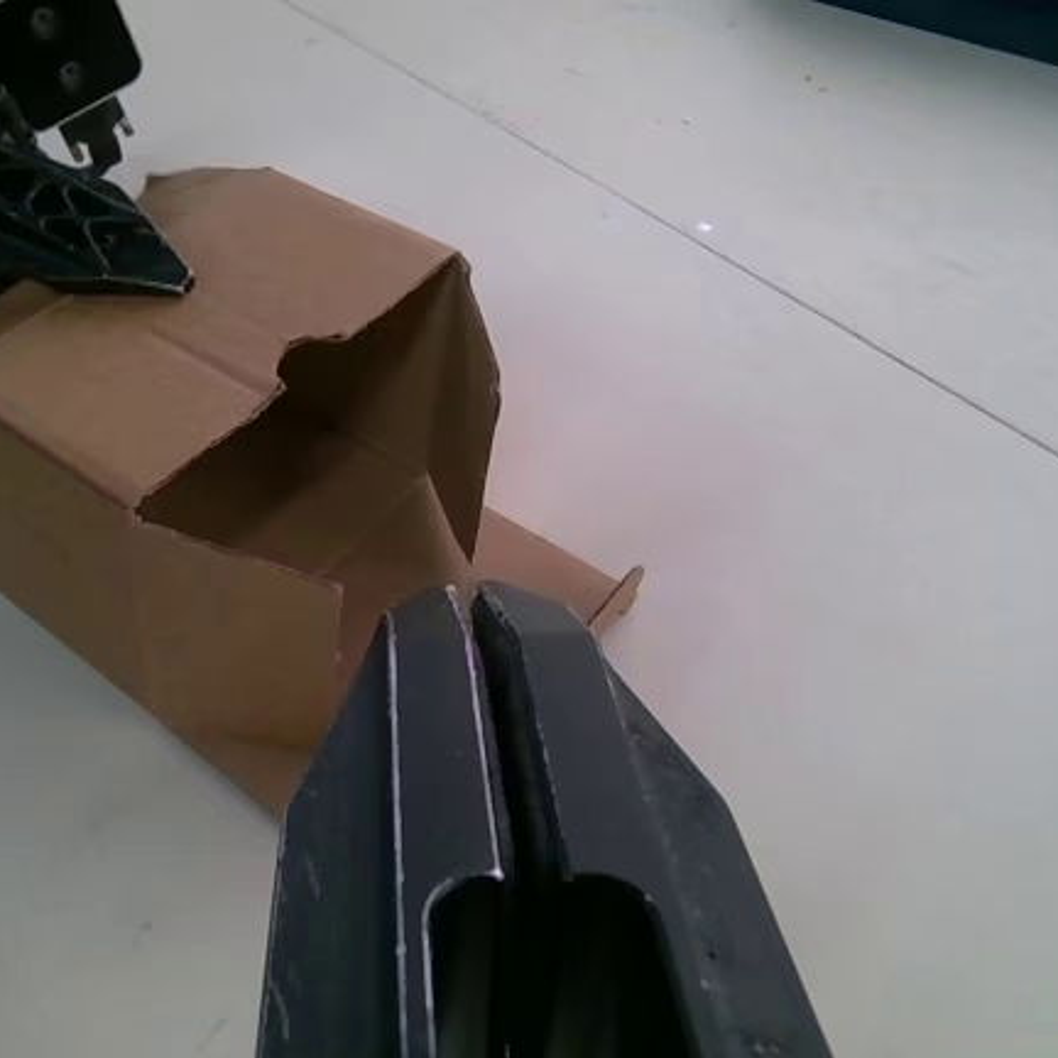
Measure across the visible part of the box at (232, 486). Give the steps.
Physical size: about 12.7 cm
Opposite edges: (22, 608), (487, 340)
Size in pixels = sqrt((487 - 22)^2 + (608 - 340)^2) = 537 px
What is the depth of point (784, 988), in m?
0.057
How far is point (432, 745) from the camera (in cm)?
6.7
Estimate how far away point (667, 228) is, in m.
0.352
